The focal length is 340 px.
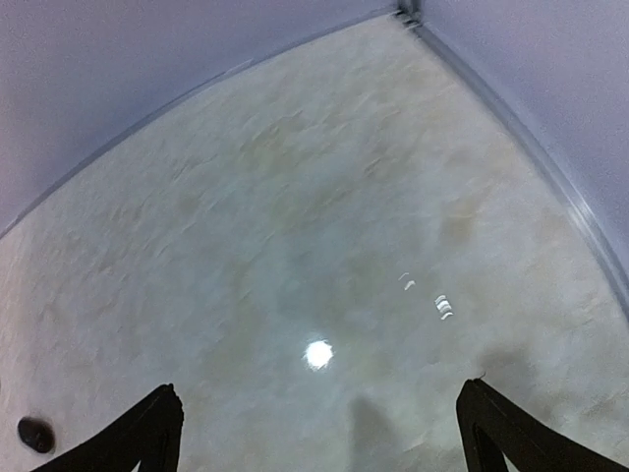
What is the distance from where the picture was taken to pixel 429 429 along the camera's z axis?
20.0 cm

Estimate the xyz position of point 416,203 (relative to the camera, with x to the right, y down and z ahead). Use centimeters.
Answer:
(8.3, -2.6, 27.0)

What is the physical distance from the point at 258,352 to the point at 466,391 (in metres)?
0.193

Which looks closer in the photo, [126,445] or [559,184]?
[126,445]

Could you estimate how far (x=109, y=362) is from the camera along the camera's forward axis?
0.924 ft

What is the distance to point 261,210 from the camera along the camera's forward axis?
0.304m

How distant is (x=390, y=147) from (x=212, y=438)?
299mm

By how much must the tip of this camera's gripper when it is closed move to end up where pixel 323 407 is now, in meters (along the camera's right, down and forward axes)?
(0.005, 0.074, 0.131)

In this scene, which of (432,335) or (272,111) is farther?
(272,111)

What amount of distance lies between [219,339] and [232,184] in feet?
0.496

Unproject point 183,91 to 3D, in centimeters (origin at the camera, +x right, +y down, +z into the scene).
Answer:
(-19.0, -20.4, 42.5)

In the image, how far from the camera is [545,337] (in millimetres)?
202

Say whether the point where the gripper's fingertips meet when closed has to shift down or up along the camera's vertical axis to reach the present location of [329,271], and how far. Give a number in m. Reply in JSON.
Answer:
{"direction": "up", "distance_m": 0.023}

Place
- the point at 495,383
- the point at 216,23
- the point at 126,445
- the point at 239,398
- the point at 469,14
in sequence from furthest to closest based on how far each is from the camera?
the point at 216,23 > the point at 469,14 > the point at 239,398 > the point at 495,383 > the point at 126,445

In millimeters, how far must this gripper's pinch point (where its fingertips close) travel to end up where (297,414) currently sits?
157

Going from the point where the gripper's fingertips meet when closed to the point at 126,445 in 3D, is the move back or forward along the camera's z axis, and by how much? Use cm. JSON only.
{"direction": "back", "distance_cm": 3.3}

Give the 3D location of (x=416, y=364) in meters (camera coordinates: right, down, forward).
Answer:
(0.072, 0.093, 0.222)

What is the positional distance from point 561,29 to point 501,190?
16.3 centimetres

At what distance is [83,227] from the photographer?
0.367 metres

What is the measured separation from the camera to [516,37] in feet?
0.861

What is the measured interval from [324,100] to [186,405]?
12.93 inches

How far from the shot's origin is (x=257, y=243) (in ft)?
0.956

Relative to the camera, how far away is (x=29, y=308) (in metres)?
0.345

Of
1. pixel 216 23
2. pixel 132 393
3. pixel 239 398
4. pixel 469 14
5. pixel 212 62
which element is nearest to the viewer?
pixel 239 398

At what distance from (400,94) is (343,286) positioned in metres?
0.207

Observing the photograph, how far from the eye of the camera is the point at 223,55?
1.331 ft

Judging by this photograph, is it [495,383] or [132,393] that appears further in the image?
[132,393]
